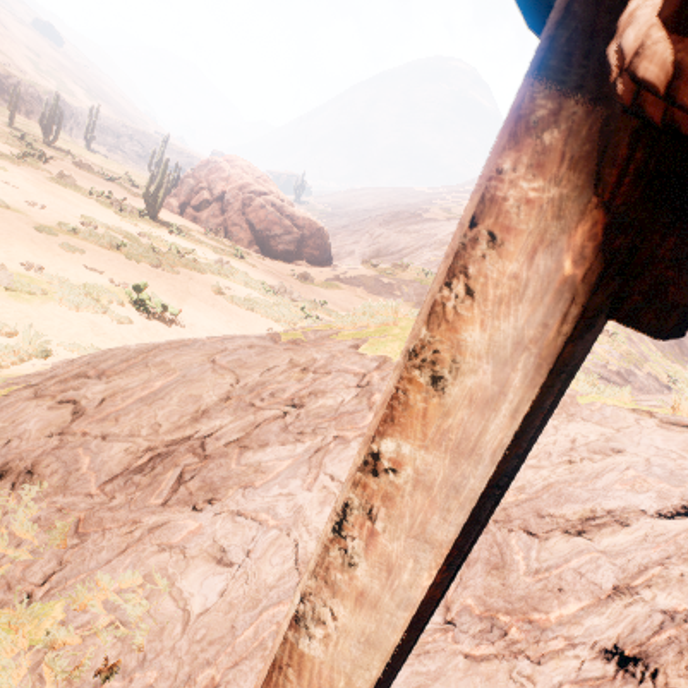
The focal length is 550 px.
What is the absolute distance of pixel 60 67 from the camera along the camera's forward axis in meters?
82.6

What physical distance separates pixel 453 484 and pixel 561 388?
9.1 inches

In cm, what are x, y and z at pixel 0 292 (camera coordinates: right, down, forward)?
(-597, -85, 945)

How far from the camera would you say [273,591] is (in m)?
3.00

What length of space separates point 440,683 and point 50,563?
2.64 meters

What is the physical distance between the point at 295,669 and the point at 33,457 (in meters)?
3.93

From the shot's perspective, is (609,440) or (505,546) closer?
(505,546)

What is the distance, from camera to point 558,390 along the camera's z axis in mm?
875

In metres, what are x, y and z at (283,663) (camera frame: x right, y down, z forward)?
(-0.13, 0.68, 1.07)

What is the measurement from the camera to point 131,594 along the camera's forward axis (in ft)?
9.97

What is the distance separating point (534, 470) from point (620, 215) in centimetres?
292

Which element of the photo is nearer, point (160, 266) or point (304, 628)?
point (304, 628)

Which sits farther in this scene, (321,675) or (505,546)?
(505,546)

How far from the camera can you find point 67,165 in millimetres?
35921

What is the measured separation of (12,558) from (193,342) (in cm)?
250

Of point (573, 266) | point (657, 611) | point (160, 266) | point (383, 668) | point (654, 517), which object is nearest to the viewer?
point (573, 266)

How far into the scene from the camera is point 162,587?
9.99ft

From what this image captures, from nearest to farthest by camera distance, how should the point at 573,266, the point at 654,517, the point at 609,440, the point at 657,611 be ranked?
the point at 573,266 < the point at 657,611 < the point at 654,517 < the point at 609,440

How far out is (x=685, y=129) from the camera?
0.61 m

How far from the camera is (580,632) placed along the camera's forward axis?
2.63 meters

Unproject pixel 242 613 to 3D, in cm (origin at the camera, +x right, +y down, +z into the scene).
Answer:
(-58, 154, 292)

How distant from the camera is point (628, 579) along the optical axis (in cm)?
274

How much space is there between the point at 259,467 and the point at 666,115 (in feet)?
11.1
